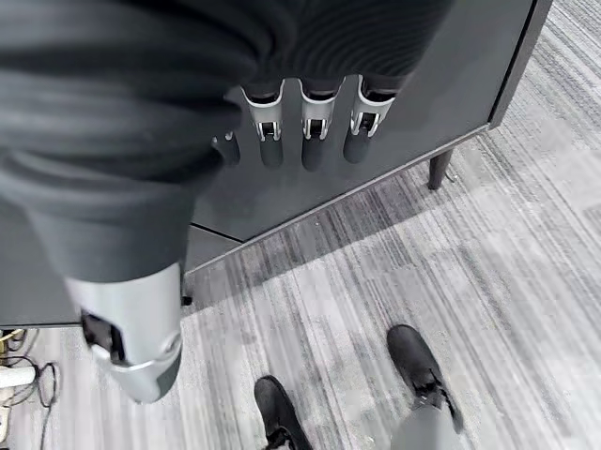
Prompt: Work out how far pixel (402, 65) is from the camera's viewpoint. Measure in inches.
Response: Around 2.9 inches

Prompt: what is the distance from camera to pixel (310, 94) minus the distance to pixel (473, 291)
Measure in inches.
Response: Around -17.1 inches

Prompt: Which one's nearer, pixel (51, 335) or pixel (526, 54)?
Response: Pixel (526, 54)

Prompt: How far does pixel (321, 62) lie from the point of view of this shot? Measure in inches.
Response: Around 2.6 inches

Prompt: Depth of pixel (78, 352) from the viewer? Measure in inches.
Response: Around 35.9 inches

